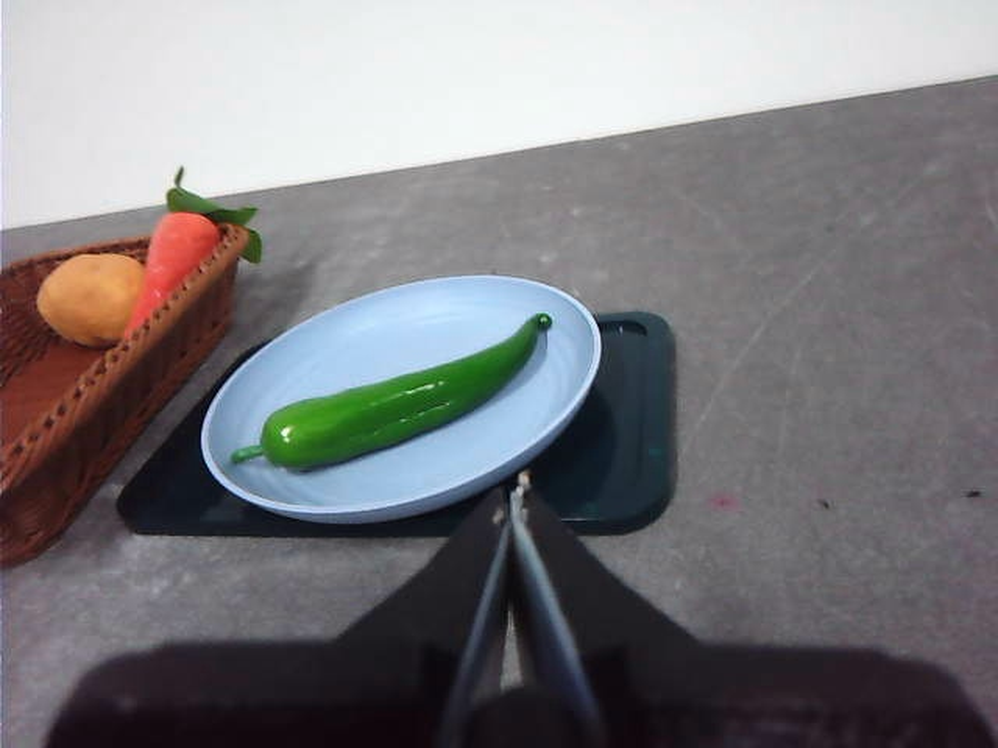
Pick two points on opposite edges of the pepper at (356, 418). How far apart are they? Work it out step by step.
True span ≈ 15.0 cm
Edges: (237, 462), (529, 356)
Span in the image = sqrt((529 - 237)^2 + (462 - 356)^2) = 311 px
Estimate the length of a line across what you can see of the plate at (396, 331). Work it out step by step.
True span ≈ 18.8 cm
Edges: (208, 466), (599, 336)
Span in the image = sqrt((599 - 208)^2 + (466 - 336)^2) = 412 px
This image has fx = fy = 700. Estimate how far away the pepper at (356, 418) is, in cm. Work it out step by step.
Depth = focal length * true span / span in the image = 700 * 15.0 / 311 = 33.8 cm
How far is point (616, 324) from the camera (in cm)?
40.0
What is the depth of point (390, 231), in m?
0.607
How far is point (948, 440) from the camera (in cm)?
28.4
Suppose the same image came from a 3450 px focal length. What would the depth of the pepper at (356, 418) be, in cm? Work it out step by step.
Depth = focal length * true span / span in the image = 3450 * 15.0 / 311 = 166.4 cm
